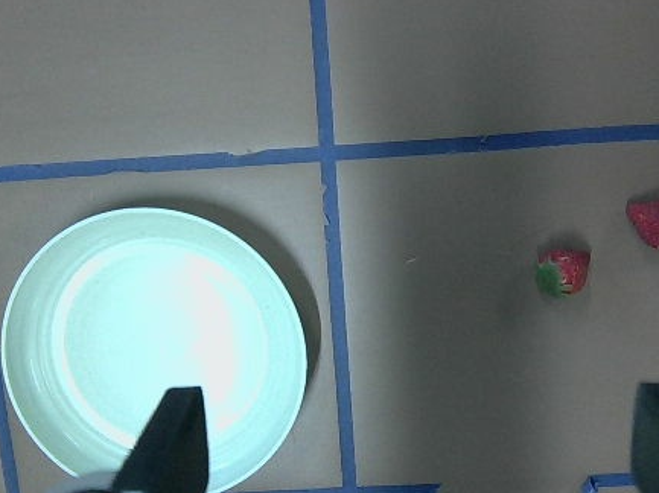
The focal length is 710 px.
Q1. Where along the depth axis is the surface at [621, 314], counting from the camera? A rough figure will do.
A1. 453 mm

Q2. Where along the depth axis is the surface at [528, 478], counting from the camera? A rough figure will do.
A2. 476 mm

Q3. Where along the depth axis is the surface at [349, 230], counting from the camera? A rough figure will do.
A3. 458 mm

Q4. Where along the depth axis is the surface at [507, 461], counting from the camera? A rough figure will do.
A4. 475 mm

